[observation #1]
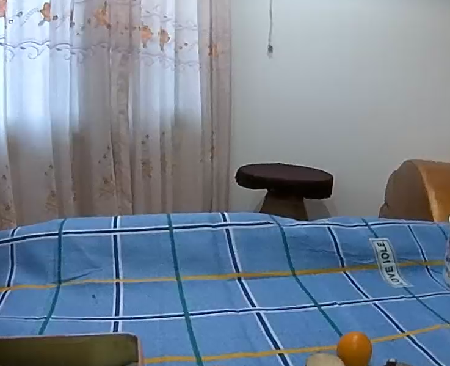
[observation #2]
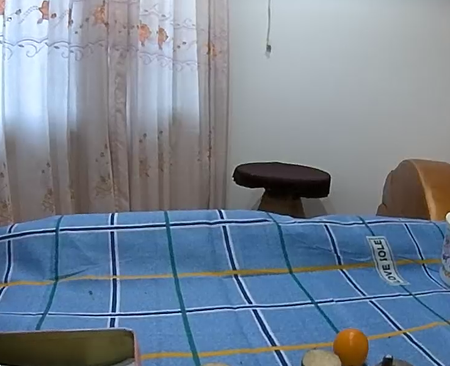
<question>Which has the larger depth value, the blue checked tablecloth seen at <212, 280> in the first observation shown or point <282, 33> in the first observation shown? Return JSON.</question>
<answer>{"value": "point <282, 33> in the first observation shown"}</answer>
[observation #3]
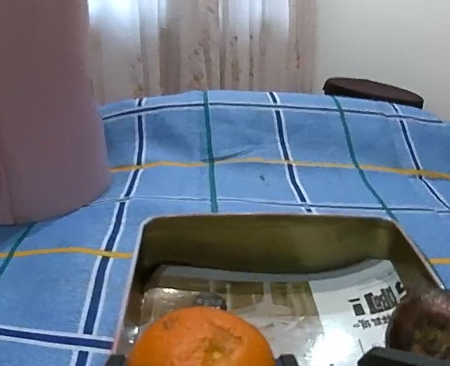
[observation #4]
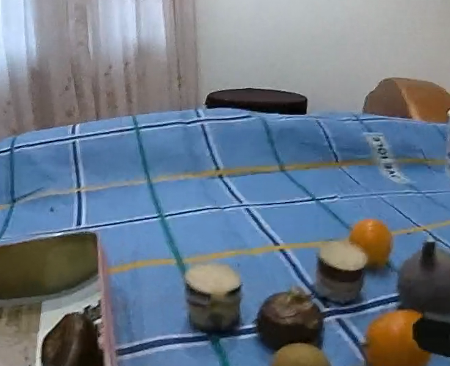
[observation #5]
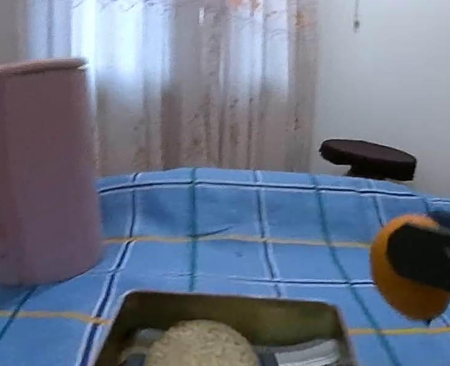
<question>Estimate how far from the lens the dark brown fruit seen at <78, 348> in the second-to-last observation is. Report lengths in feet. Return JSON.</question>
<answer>{"value_ft": 0.5}</answer>
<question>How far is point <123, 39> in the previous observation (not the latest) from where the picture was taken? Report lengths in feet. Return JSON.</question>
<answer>{"value_ft": 5.8}</answer>
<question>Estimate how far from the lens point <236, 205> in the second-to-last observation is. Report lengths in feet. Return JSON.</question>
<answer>{"value_ft": 1.2}</answer>
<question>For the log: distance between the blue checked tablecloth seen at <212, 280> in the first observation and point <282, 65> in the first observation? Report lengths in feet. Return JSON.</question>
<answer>{"value_ft": 7.9}</answer>
